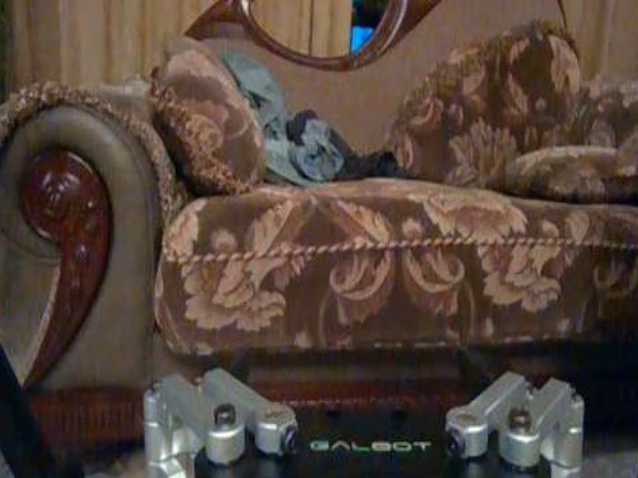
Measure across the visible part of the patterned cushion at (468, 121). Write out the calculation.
Real size ≈ 74.6 cm
Edge pixels: (400, 162), (576, 59)
Size in pixels = √((576 − 400)² + (162 − 59)²) = 204 px
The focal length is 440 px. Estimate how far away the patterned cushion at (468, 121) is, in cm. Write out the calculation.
Depth = focal length × real size / size in pixels = 440 × 74.6 / 204 = 160.9 cm
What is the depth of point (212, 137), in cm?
93.4
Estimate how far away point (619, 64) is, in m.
2.740
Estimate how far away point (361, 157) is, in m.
1.542
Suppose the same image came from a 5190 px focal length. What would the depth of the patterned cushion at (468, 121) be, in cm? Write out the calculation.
Depth = focal length × real size / size in pixels = 5190 × 74.6 / 204 = 1897.9 cm
